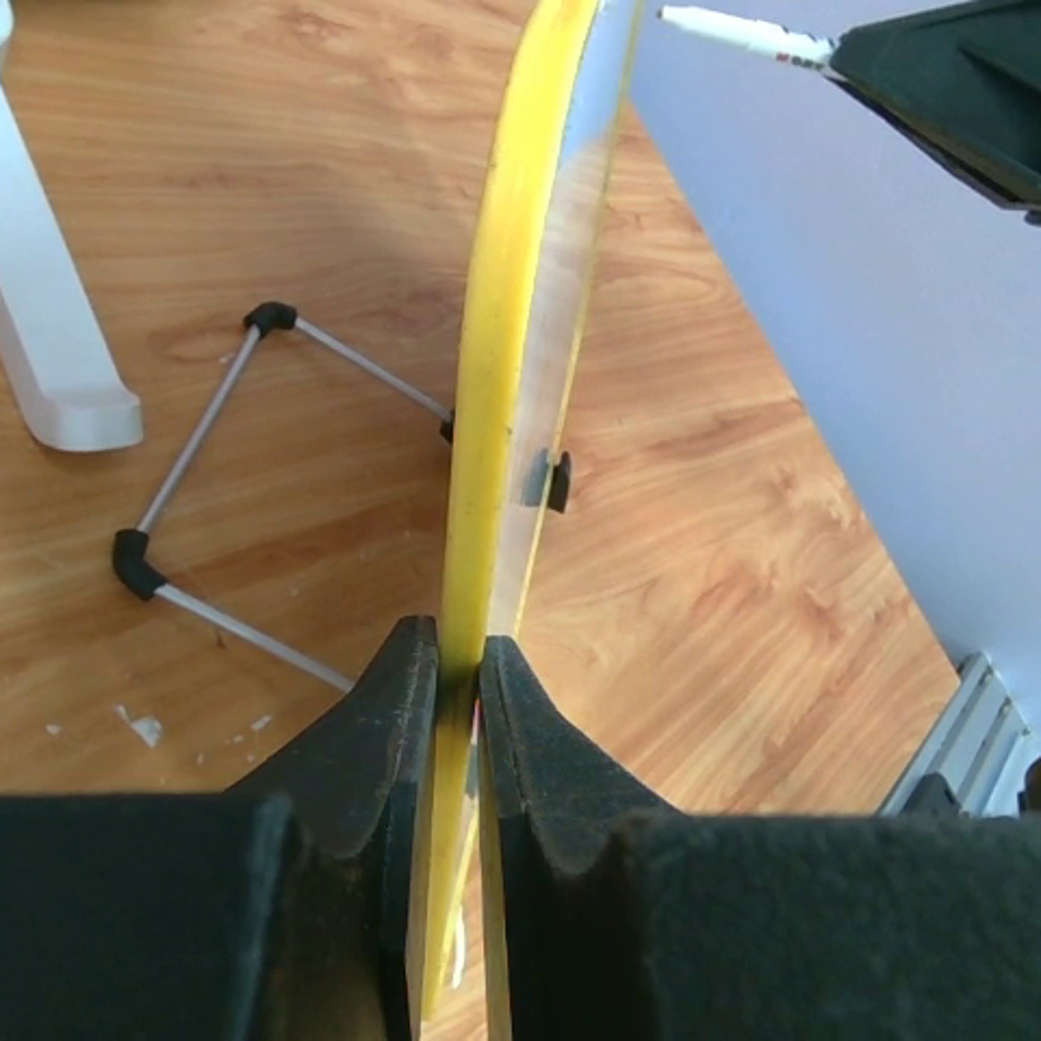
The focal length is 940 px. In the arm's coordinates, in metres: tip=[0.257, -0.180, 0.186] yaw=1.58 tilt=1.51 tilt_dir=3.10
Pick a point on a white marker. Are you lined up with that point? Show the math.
White marker: at (818, 48)
Spot straight below the gripper: (80, 877)
Offset right in the image ≈ 0.094 m
Offset up in the image ≈ 0.219 m
Image right, in the arm's axes = (cos(yaw), sin(yaw)) = (cos(1.58), sin(1.58)) = (-0.009, 1.000)
Image up, in the arm's axes = (-sin(yaw), cos(yaw)) = (-1.000, -0.009)
Move = offset right × image right + offset up × image up = 0.094 × (-0.009, 1.000) + 0.219 × (-1.000, -0.009) = (-0.220, 0.092) m
Target = tip + move = (0.257, -0.180) + (-0.220, 0.092) = (0.037, -0.088) m
Length of the move = √((-0.220)² + 0.092²) = 0.238 m
Lined up (within 0.02 m)? 0.238 ≥ 0.02, so no
